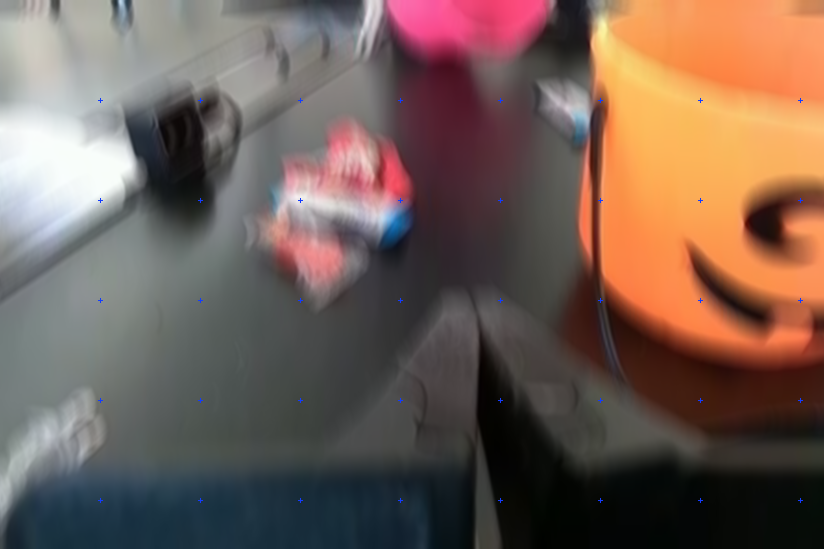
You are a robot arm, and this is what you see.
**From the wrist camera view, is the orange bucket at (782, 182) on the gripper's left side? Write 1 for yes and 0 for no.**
0

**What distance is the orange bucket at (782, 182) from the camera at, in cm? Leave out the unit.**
22.2

